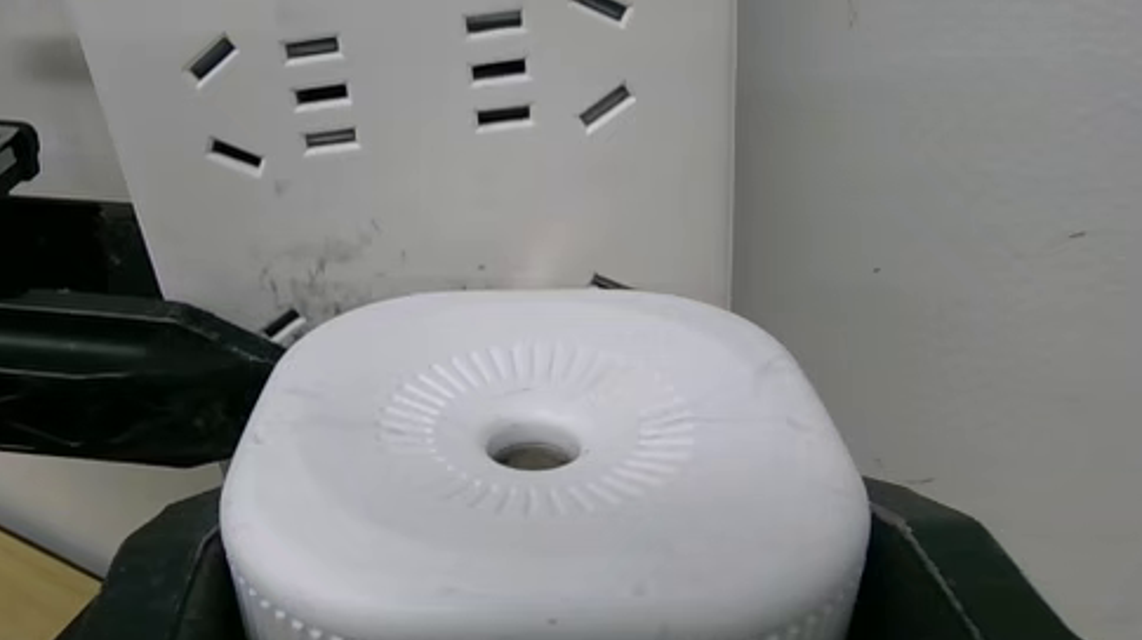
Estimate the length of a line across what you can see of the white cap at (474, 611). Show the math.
Real size: about 4.9 cm
Opposite edges: (243, 611), (848, 611)
Apparent size = 848 - 243 = 605 px
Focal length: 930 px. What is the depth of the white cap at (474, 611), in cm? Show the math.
Distance from the camera = focal length * real size / apparent size = 930 * 4.9 / 605 = 7.5 cm
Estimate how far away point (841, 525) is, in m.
0.073
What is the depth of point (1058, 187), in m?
0.157
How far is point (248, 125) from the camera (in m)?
0.117
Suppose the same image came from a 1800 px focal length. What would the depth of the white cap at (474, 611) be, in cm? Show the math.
Distance from the camera = focal length * real size / apparent size = 1800 * 4.9 / 605 = 14.6 cm
